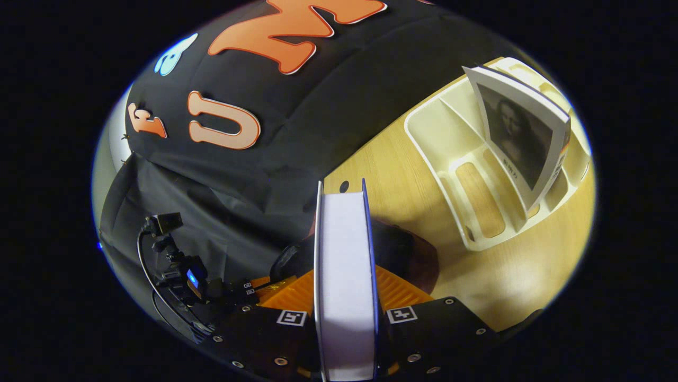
Give an estimate of the distance between the bookshelf at pixel (450, 138) and the spot at (471, 222). Answer in m. Answer: Close to 0.19 m.
Give an estimate of the distance between the spot at (251, 117) and the spot at (441, 289). Answer in m. Answer: Close to 0.70 m.
Give an estimate of the distance between the spot at (402, 93) and the spot at (412, 202). Answer in m. Answer: Close to 0.37 m.
Give an estimate of the distance between the spot at (271, 106) and the spot at (416, 208). Answer in m. Answer: Close to 0.49 m.
Estimate how far from the lens the bookshelf at pixel (450, 138) is. Answer in m. Answer: 0.26 m.
